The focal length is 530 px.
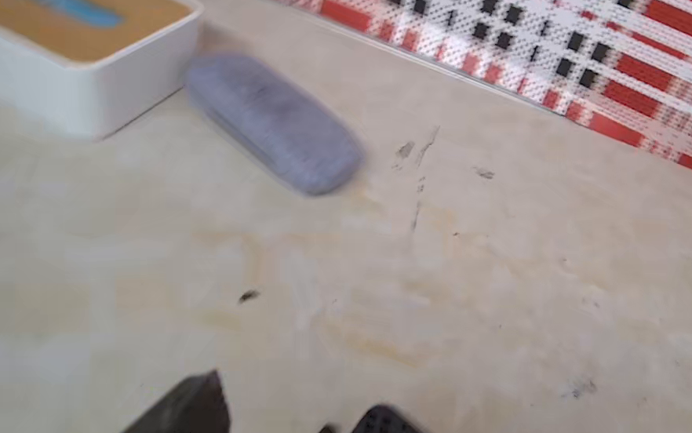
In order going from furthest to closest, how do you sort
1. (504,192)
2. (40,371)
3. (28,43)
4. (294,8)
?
(294,8)
(504,192)
(28,43)
(40,371)

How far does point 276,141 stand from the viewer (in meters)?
0.417

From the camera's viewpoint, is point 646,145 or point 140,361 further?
point 646,145

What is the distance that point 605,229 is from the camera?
453mm

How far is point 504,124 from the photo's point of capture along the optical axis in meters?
0.538

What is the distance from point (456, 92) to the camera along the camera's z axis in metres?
0.561

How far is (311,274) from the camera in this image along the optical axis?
1.261 ft

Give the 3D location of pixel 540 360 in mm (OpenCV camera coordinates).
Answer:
(136, 92, 362)

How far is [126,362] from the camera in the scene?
336 mm

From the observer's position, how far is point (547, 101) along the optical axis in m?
0.609

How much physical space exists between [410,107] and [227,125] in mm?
181

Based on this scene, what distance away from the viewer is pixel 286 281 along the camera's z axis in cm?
37.9

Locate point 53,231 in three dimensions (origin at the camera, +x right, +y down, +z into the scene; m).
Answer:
(-0.172, 0.003, 0.383)

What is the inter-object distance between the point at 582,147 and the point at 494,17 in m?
0.178

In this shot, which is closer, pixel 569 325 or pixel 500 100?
pixel 569 325

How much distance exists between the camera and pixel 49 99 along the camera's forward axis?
0.423 meters

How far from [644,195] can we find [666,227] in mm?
40

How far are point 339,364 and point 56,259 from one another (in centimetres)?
17.8

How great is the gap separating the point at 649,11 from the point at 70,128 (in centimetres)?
53.9

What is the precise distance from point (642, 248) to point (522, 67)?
0.256 meters

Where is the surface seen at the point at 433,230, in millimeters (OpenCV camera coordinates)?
(73, 9, 425)

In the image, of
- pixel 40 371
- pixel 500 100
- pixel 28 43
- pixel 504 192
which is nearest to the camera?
pixel 40 371
